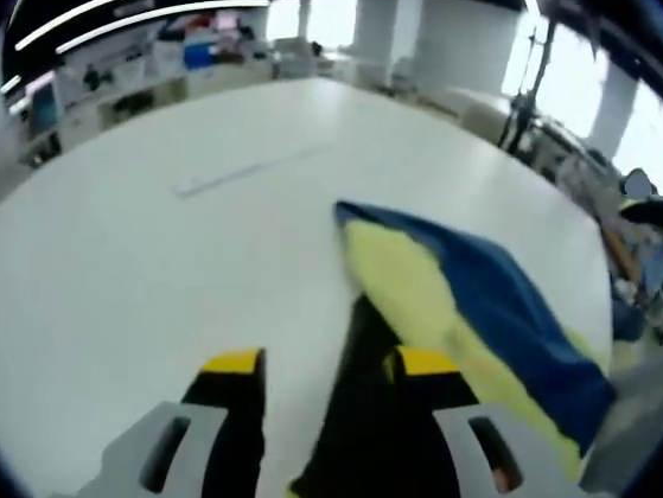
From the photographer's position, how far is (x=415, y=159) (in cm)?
41.1

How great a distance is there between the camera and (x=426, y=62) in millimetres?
3732

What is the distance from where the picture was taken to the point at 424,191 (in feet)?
1.109

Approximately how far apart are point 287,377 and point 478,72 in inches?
206.26

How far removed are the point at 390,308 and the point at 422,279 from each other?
3.7 cm

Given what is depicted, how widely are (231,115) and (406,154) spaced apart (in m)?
0.403

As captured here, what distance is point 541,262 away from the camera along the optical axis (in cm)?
26.2

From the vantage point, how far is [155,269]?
0.199 metres

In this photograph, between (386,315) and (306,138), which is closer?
(386,315)

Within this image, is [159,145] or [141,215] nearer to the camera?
[141,215]

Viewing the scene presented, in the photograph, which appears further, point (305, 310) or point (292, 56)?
point (292, 56)

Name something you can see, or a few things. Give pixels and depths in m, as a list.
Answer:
- garment [471, 300]: 0.202 m
- strip [249, 171]: 0.329 m

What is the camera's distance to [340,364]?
155 millimetres

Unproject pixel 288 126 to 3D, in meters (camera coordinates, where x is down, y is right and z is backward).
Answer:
(-0.246, -0.085, -0.461)

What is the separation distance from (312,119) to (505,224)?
1.436 ft

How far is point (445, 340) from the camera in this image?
14.2cm

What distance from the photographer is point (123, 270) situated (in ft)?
0.626

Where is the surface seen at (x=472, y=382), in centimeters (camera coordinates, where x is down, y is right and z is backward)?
(10.4, 11.0, -15.4)
